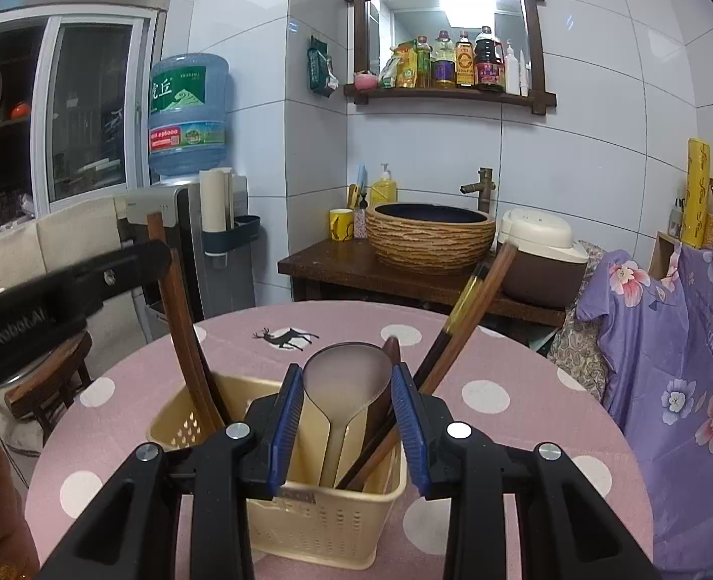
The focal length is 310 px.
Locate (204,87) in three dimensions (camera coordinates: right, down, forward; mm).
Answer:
(-429, -578, 669)

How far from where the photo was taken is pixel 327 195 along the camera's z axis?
3.584 ft

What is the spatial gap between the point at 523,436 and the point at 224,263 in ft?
2.693

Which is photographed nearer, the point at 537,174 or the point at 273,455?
the point at 273,455

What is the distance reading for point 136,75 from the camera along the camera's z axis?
689mm

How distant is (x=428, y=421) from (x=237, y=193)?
3.172ft

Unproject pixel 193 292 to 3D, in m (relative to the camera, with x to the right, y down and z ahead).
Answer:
(-0.476, 0.007, 0.825)

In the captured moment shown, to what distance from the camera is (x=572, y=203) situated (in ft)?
2.882

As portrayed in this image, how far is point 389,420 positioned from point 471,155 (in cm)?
105.8

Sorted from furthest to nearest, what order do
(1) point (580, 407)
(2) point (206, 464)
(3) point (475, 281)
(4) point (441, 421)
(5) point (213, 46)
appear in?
(5) point (213, 46), (1) point (580, 407), (3) point (475, 281), (4) point (441, 421), (2) point (206, 464)

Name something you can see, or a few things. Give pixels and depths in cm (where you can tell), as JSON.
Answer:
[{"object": "purple flowered cloth", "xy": [674, 350]}, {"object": "pink dotted round table", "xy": [566, 426], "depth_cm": 31.1}, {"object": "wooden washstand", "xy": [397, 264], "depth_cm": 81.5}, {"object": "water dispenser", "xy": [185, 179]}, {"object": "rice cooker", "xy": [538, 255], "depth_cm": 56.9}, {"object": "metal spoon", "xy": [347, 380], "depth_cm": 12.8}]

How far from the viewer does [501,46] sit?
0.703m

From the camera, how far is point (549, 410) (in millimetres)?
342

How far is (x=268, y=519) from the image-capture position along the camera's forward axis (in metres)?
0.146

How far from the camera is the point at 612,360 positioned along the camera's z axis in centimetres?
50.8

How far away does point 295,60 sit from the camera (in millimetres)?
746

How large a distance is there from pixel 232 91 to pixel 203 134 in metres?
0.224

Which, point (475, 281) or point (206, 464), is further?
point (475, 281)
